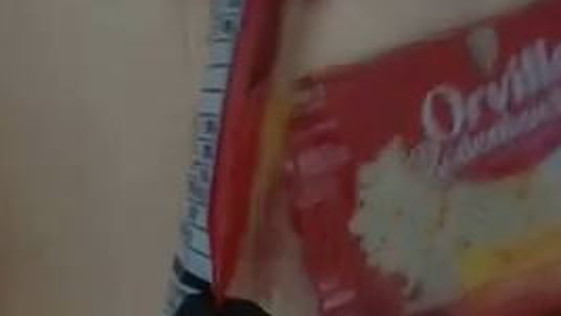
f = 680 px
### how far pixel (449, 185) from pixel (91, 17)
In centimeters, please.
about 14.0 cm

### Camera distance of pixel (91, 17)? In centimeters, please.
about 24.7 cm

### Camera distance of pixel (78, 158)? In centimeters, please.
about 24.8 cm

### How far is pixel (545, 91) away from pixel (93, 174)? In centimeters, please.
about 16.0 cm

### Say the depth of pixel (93, 174). In centimeters, please.
about 24.8 cm

### Quick one: depth of pixel (545, 91)? In centimeters, please.
about 24.8 cm

